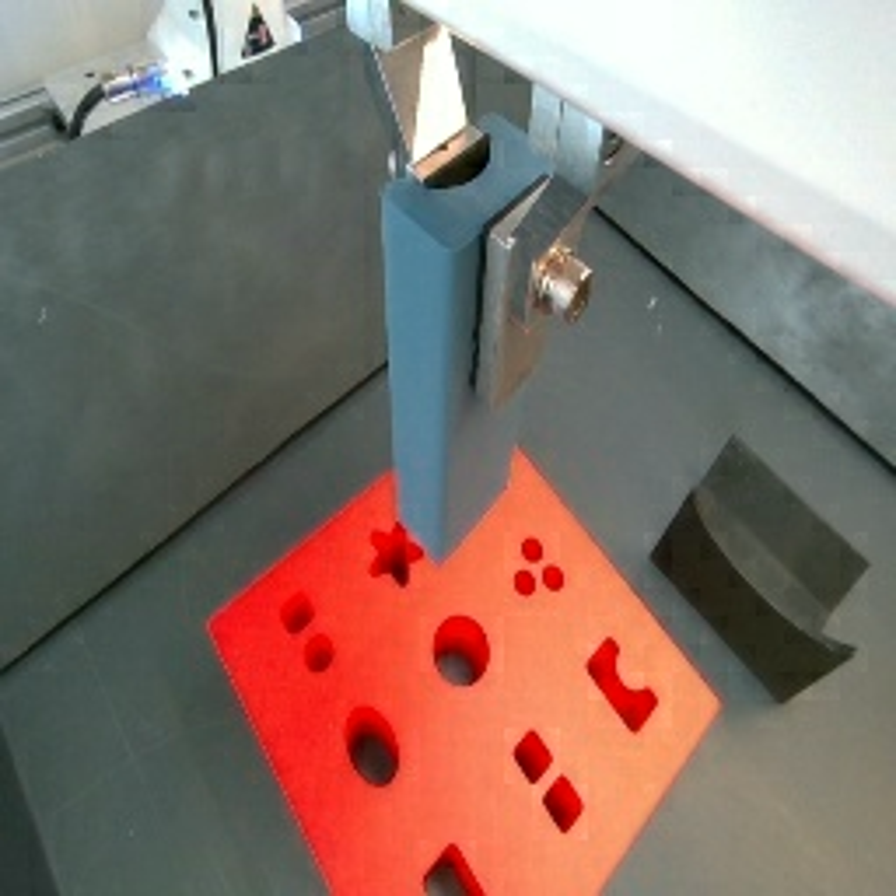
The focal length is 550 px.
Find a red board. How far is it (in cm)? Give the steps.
Pixel: (502, 715)
Edge pixels: (305, 829), (622, 580)
Size in pixels = √((622 - 305)² + (829 - 580)²) = 403 px
Actual size ≈ 22.8 cm
Depth = focal length × actual size / size in pixels = 550 × 22.8 / 403 = 31.1 cm
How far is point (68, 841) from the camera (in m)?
0.32
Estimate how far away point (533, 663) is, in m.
0.34
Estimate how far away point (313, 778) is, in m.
0.30
